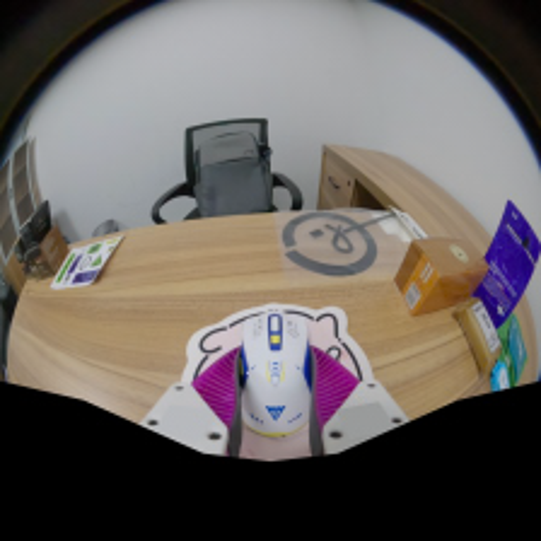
### How far from the camera would you say the white computer mouse @ (271, 380) is in cm? A rough figure will do. Reply in plain English.
It's about 13 centimeters away.

### If you measured from the camera, how much farther would the grey circular mat @ (329, 237) be than the cardboard box @ (435, 269) in cm? A rough figure will do. Reply in plain English.
Estimated 16 centimeters.

### How far from the grey office chair @ (230, 170) is the white computer mouse @ (271, 380) in cm? A rough figure will do. Reply in plain English.
~88 centimeters

### depth check: the wooden desk @ (218, 278) beyond the grey office chair @ (230, 170)? Yes or no?
no

